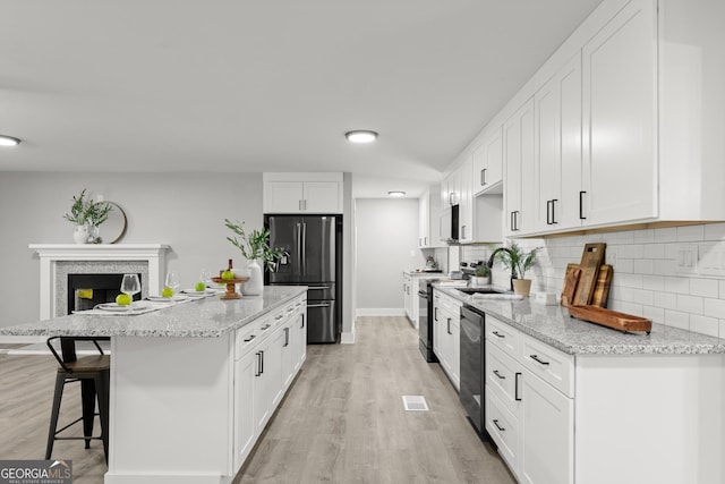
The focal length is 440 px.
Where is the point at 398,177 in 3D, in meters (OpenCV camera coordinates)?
(0.53, -0.95, 6.56)

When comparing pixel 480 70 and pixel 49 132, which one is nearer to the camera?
pixel 480 70

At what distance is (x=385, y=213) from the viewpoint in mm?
8977

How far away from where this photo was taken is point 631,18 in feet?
6.04

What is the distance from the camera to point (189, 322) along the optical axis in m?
2.26

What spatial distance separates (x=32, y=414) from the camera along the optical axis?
11.3 ft

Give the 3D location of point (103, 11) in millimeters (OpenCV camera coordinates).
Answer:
(-1260, -1120, 2162)

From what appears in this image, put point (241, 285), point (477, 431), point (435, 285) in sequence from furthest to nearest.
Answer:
point (435, 285), point (241, 285), point (477, 431)

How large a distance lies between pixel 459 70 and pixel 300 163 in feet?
10.4

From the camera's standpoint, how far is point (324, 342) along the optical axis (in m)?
6.17

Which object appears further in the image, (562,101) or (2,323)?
(2,323)

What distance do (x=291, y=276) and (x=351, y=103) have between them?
328cm

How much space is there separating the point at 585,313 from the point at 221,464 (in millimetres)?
1953

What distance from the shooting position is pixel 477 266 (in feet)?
16.1

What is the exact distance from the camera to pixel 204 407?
2.23 meters

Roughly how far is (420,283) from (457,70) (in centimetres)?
317

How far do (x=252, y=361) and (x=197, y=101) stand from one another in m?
2.05

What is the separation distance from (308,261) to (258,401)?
3509 mm

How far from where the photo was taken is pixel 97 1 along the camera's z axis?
208 cm

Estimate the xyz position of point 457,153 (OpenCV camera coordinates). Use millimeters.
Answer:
(1082, -1011, 5082)

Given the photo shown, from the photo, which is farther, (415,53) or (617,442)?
(415,53)

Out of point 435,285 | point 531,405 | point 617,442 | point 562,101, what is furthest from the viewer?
point 435,285

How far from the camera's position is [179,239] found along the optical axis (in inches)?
251
